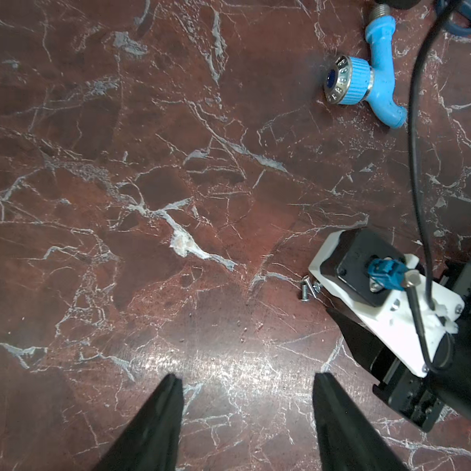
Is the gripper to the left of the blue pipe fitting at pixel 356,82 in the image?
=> yep
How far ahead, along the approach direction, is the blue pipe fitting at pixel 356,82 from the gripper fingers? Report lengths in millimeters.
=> approx. 211mm
